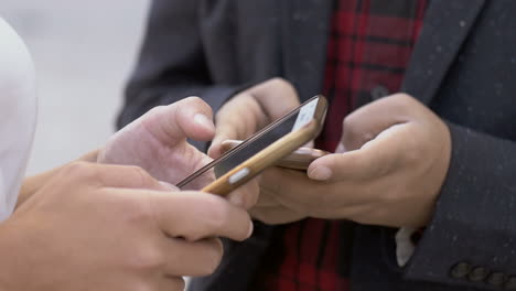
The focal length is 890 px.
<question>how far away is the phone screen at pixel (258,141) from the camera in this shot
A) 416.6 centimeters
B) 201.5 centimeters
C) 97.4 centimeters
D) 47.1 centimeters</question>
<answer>D</answer>
